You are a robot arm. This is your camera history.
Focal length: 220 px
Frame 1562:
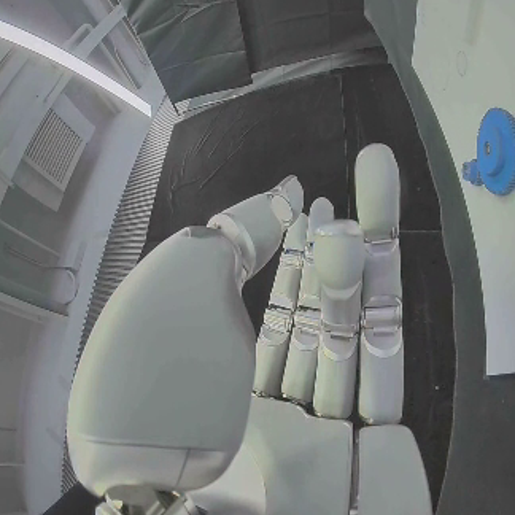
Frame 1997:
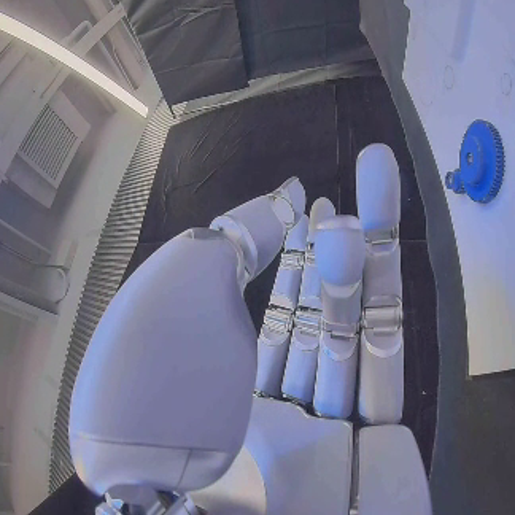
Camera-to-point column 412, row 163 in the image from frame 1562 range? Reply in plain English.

Its depth is about 67.8 centimetres.

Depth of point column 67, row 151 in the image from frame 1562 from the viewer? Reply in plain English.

About 128.5 centimetres.

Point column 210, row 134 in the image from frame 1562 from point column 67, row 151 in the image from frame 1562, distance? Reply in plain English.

Around 132.2 centimetres, point to point.

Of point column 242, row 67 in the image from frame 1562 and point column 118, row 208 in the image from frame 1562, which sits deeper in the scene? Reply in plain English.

Point column 118, row 208 in the image from frame 1562 is farther.

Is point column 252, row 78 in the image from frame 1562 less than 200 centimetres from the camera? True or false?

True

